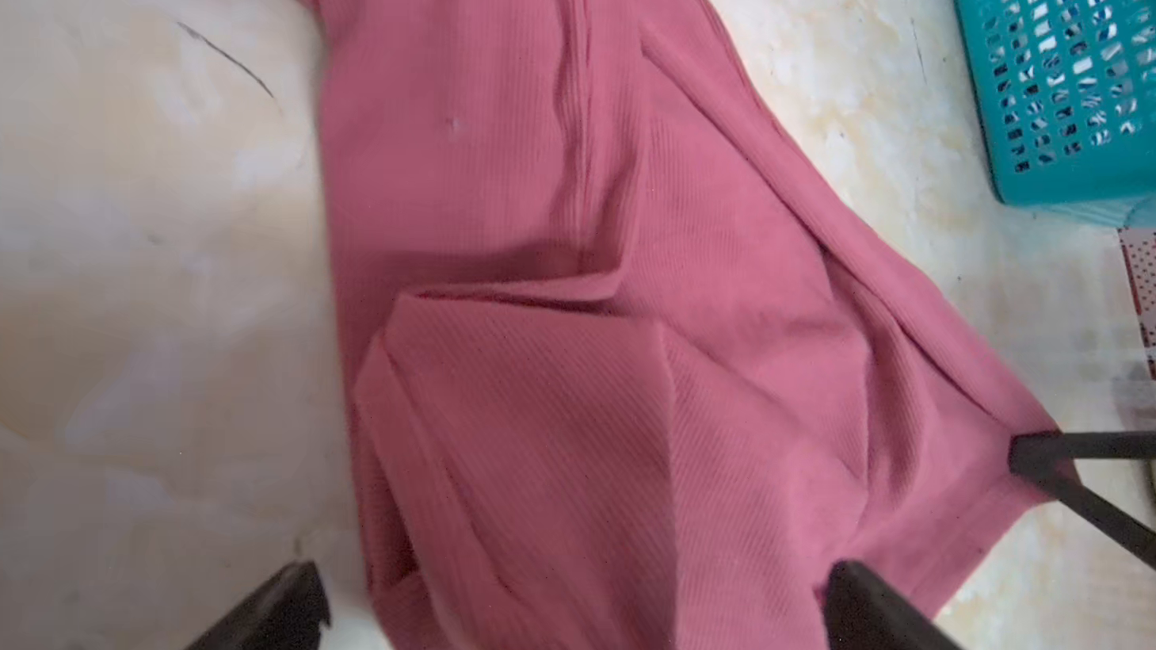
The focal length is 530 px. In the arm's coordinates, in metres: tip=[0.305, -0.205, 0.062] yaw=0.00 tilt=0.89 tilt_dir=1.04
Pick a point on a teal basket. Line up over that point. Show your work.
Teal basket: at (1112, 59)
Spot straight below the gripper: (461, 548)
Offset right in the image ≈ 0.347 m
Offset up in the image ≈ 0.222 m
Image right, in the arm's axes = (cos(yaw), sin(yaw)) = (cos(0.00), sin(0.00)) = (1.000, 0.000)
Image up, in the arm's axes = (-sin(yaw), cos(yaw)) = (0.000, 1.000)
Move = offset right * image right + offset up * image up = 0.347 * (1.000, 0.000) + 0.222 * (0.000, 1.000) = (0.347, 0.222) m
Goal = tip + move = (0.305, -0.205) + (0.347, 0.222) = (0.652, 0.017) m
Length of the move = sqrt(0.347^2 + 0.222^2) = 0.412 m
Lined up to begin with (within 0.02 m)? 0.412 >= 0.02, so no
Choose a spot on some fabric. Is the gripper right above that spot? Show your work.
Fabric: at (563, 277)
Spot straight below the gripper: (461, 548)
Offset right in the image ≈ 0.017 m
Offset up in the image ≈ 0.065 m
Image right, in the arm's axes = (cos(yaw), sin(yaw)) = (cos(0.00), sin(0.00)) = (1.000, 0.000)
Image up, in the arm's axes = (-sin(yaw), cos(yaw)) = (0.000, 1.000)
Move = offset right * image right + offset up * image up = 0.017 * (1.000, 0.000) + 0.065 * (0.000, 1.000) = (0.017, 0.065) m
Goal = tip + move = (0.305, -0.205) + (0.017, 0.065) = (0.322, -0.140) m
Length of the move = sqrt(0.017^2 + 0.065^2) = 0.067 m
Lined up (within 0.02 m)? 0.067 >= 0.02, so no
